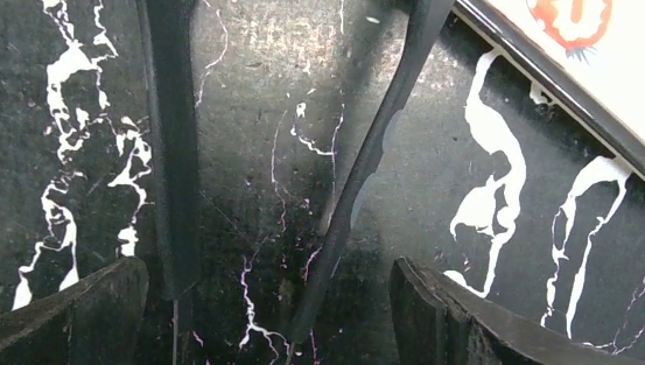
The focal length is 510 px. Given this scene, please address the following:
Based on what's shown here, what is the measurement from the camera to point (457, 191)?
173 millimetres

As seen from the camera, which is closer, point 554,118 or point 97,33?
point 97,33

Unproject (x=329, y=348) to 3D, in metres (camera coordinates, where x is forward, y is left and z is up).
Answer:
(0.173, -0.002, -0.058)

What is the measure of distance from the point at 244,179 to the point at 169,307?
0.050 metres

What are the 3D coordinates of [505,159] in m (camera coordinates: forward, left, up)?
(0.174, -0.061, 0.008)

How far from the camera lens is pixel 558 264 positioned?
18.1 cm

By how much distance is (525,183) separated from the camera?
0.176 metres

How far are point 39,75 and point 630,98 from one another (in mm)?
191

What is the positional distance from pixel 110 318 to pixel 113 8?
0.317 feet

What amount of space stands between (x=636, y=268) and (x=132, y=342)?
17.3 centimetres

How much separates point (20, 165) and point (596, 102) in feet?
0.598

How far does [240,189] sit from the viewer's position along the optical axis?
164mm

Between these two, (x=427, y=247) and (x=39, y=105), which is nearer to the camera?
(x=39, y=105)

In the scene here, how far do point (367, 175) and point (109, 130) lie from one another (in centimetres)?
8.3

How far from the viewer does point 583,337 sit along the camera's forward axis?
186 millimetres

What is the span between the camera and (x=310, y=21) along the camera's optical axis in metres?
0.161

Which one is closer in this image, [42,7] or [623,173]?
[42,7]

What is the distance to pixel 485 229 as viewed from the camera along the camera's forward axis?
17.6cm

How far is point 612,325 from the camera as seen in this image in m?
0.187

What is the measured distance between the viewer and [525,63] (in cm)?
16.0

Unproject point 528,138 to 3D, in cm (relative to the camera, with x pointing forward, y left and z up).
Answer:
(17.5, -6.9, 1.5)
